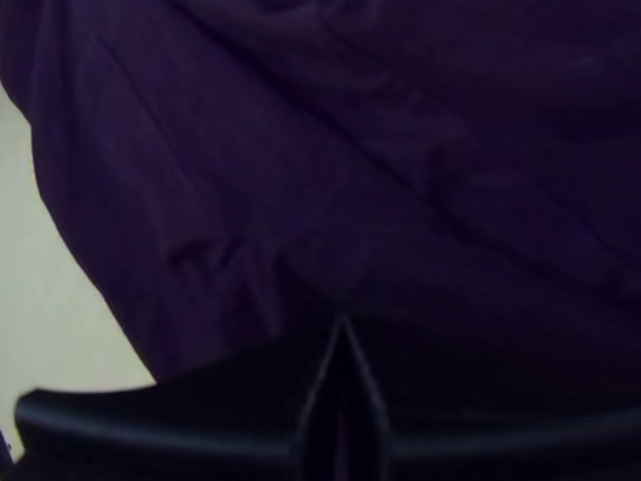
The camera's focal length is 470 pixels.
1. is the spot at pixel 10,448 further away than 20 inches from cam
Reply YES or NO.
NO
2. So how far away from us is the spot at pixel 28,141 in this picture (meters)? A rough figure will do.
Approximately 0.29 meters.
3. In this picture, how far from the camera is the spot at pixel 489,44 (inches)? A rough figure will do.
3 inches.
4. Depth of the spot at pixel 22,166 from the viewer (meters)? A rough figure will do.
0.29 meters, roughly.
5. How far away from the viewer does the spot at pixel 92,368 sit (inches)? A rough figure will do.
Maybe 9 inches.
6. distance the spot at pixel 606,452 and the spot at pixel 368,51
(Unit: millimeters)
The distance is about 99 millimeters.
